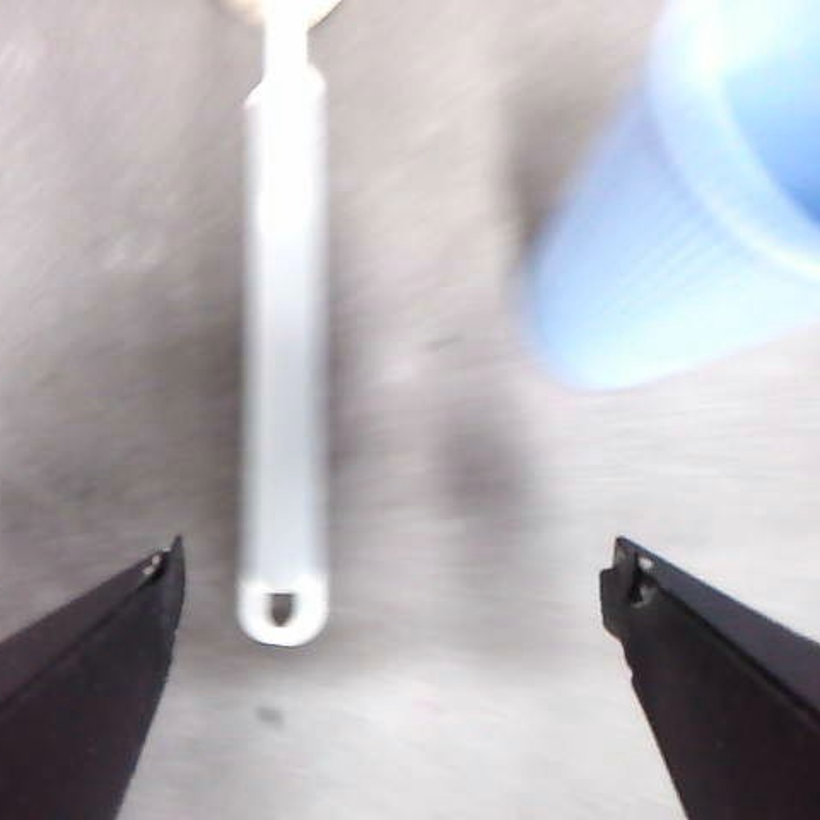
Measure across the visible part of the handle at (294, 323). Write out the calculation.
True size ≈ 2.5 cm
Opposite edges: (245, 323), (327, 323)
Size in the image = 327 - 245 = 82 px
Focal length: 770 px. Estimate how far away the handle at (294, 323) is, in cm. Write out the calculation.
Depth = focal length * true size / size in the image = 770 * 2.5 / 82 = 23.5 cm
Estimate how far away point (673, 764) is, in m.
0.110
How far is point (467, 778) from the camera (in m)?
0.210
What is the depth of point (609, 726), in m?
0.224
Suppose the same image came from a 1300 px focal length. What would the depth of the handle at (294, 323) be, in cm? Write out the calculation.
Depth = focal length * true size / size in the image = 1300 * 2.5 / 82 = 39.6 cm
